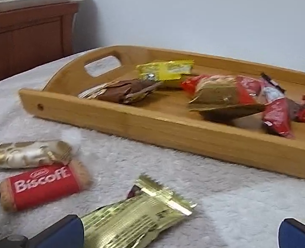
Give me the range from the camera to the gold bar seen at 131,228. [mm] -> The camera is 163 millimeters from the gold bar seen at 131,228.
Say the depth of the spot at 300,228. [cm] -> Approximately 11.0 centimeters.
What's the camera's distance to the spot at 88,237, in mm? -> It's about 157 millimeters away.
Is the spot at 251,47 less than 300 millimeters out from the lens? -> No
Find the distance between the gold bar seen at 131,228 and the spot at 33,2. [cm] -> It's about 56.8 centimeters.
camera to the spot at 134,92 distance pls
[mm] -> Looks like 298 millimeters.
